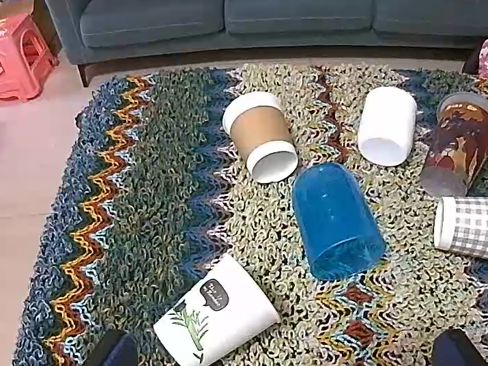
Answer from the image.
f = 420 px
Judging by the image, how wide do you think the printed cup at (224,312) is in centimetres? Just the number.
5.5
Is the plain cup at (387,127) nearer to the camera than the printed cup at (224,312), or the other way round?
printed cup
